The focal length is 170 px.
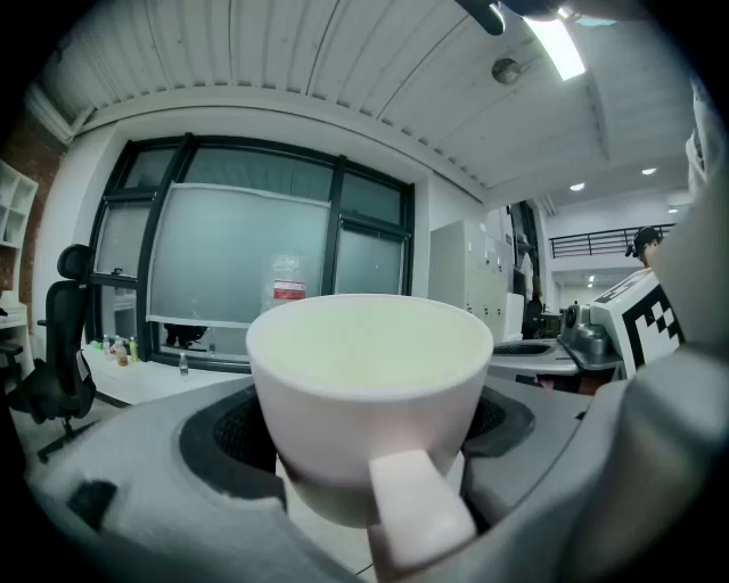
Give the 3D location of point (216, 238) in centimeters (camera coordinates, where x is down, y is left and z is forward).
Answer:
(-44.3, 124.4, 114.7)

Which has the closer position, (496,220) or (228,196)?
(228,196)

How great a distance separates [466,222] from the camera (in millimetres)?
1292

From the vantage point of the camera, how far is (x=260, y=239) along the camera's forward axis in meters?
1.308

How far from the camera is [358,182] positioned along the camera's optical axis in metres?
1.753

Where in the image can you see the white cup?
(370, 387)

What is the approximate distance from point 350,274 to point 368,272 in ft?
0.654

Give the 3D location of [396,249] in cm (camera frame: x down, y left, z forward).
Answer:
(-46.5, -35.3, 188.5)

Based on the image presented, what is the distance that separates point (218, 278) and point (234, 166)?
3.601 ft

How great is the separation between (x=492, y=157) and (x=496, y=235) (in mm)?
1269

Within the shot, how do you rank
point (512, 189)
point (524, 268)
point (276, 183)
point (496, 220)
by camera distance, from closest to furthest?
point (276, 183)
point (512, 189)
point (524, 268)
point (496, 220)

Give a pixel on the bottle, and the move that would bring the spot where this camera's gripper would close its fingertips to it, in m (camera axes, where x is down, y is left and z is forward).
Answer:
[287,289], offset (-0.061, 0.422, 0.760)

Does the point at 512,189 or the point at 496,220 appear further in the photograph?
the point at 496,220

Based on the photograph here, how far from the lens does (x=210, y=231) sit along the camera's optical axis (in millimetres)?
1115

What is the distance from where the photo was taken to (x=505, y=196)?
1819 millimetres

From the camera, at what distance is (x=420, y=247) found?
5.751ft

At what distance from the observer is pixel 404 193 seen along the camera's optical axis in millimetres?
1966

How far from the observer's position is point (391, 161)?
155.1 centimetres

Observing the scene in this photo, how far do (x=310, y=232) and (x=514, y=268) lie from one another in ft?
8.571
